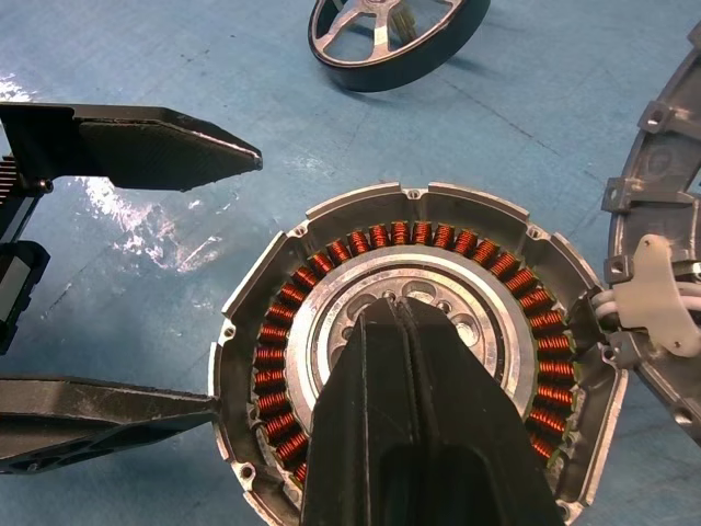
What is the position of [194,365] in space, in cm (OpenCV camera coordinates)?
(-5.3, 3.6, 15.3)

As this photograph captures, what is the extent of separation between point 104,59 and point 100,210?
0.436 feet

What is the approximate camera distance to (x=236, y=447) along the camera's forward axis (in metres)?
0.10

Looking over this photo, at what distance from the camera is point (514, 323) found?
11.0cm

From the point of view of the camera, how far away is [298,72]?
0.747ft

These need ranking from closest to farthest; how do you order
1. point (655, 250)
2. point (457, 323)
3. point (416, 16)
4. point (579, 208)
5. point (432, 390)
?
point (432, 390) < point (655, 250) < point (457, 323) < point (579, 208) < point (416, 16)

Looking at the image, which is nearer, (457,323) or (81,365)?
(457,323)

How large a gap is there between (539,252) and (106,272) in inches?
6.62

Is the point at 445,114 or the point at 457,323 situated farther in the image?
the point at 445,114

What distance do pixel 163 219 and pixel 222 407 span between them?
113 mm

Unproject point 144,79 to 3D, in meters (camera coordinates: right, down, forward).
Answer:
(-0.118, -0.109, 0.254)

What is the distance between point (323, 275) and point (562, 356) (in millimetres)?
66

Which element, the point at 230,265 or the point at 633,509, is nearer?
the point at 633,509

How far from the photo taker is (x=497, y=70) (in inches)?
8.05

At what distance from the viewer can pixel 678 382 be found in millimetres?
83

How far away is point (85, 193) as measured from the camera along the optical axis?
0.21 meters

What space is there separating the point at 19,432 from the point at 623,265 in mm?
134

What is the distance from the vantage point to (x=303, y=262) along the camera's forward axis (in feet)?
0.43

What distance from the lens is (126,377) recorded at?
0.16 m

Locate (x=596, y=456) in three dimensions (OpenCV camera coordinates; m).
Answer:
(0.051, 0.039, 0.086)

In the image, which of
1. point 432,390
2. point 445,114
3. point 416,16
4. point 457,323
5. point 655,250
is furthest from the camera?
point 416,16

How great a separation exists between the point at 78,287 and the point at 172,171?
0.274 ft

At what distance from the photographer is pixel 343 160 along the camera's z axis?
0.624ft
